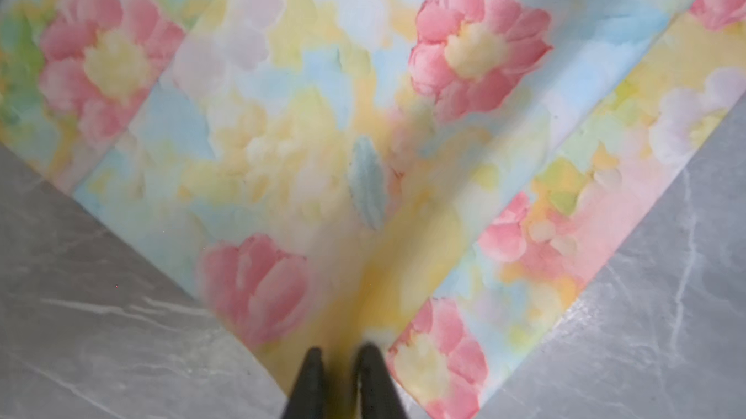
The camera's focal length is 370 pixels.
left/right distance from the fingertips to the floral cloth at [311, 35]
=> left 0.010 meters
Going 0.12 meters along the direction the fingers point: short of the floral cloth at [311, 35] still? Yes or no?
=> no
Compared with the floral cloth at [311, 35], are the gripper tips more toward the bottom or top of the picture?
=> bottom
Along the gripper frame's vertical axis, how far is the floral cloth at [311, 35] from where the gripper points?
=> up 0.065 meters
